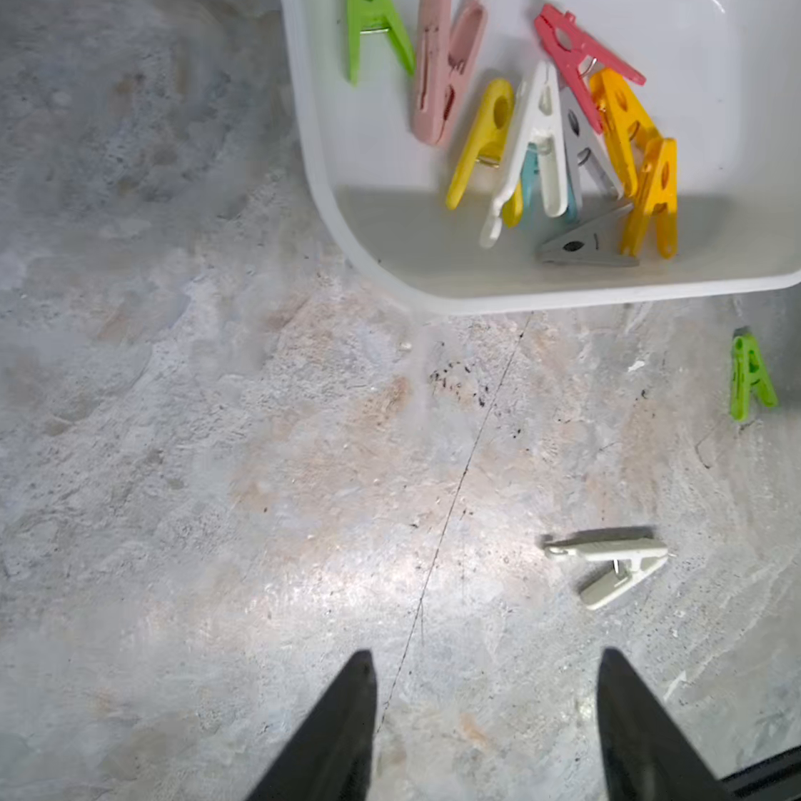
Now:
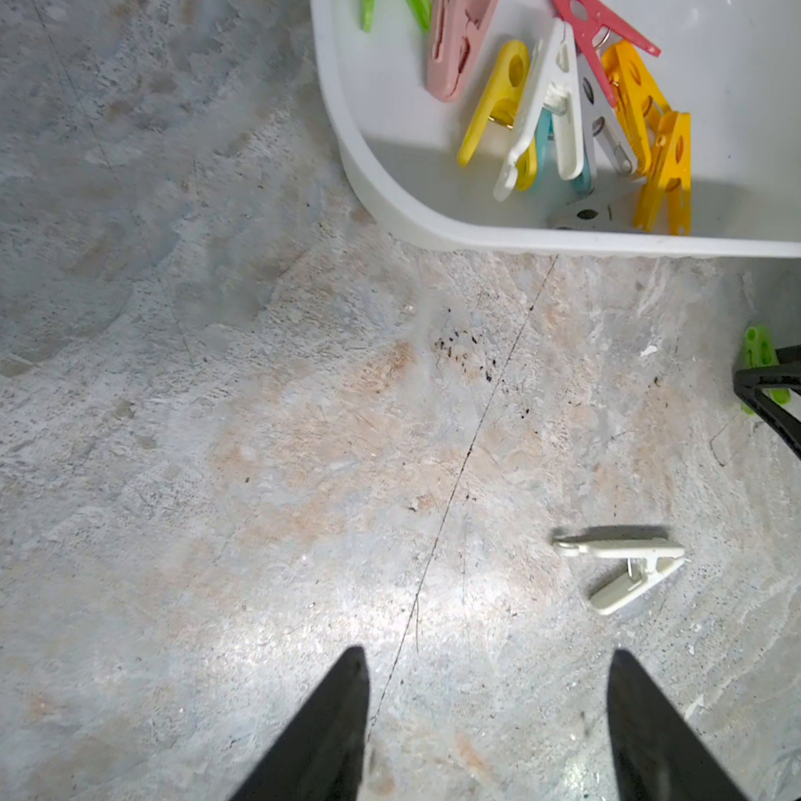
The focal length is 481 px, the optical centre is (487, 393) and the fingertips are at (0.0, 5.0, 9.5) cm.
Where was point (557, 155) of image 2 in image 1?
[542, 190]
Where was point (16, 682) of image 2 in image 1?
[83, 687]
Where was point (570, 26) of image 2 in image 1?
[552, 65]
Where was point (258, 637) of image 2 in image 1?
[283, 641]
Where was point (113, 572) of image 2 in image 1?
[155, 595]
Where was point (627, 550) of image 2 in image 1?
[613, 553]
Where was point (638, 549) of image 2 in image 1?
[624, 551]
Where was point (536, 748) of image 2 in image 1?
[531, 722]
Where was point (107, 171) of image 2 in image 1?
[121, 244]
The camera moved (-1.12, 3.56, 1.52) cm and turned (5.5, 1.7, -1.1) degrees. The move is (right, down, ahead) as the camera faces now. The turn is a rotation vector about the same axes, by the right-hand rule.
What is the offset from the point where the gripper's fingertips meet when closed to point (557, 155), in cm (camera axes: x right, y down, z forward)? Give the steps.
Match in image 1: (542, 190)
Lens distortion: small
Corrected for the turn = (542, 190) rotated by (-5.5, -1.7, 1.1) degrees = (529, 244)
Disparity in y = 244 - 155 = 89 px
Pixels from centre = 244 - 393 = -149 px
Depth = (focal length × move down - pixels from centre × move ahead) / disparity = (481 × 3.56 - (-149) × 1.52) / 89 = (1712.36 - (-226.48)) / 89 = 1938.84 / 89 = 21.8 cm
Right of the camera ≈ 3.2 cm
Down from the camera ≈ -10.1 cm
Offset = (right, down, depth) - fingertips = (3.2, -10.1, 21.8) - (0.0, 5.0, 9.5) = (3.2, -15.1, 12.3) cm
Between the fingers? no
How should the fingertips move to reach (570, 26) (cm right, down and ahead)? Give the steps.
Match in image 1: (552, 65)
Lens distortion: small
Corrected for the turn = (552, 65) rotated by (-5.5, -1.7, 1.1) degrees = (540, 131)
Disparity in y = 131 - 26 = 105 px
Pixels from centre = 131 - 393 = -262 px
Depth = (focal length × move down - pixels from centre × move ahead) / disparity = (481 × 3.56 - (-262) × 1.52) / 105 = (1712.36 - (-398.24)) / 105 = 2110.6 / 105 = 20.1 cm
Right of the camera ≈ 3.5 cm
Down from the camera ≈ -14.4 cm
Offset = (right, down, depth) - fingertips = (3.5, -14.4, 20.1) - (0.0, 5.0, 9.5) = (3.5, -19.4, 10.6) cm
Between the fingers? no
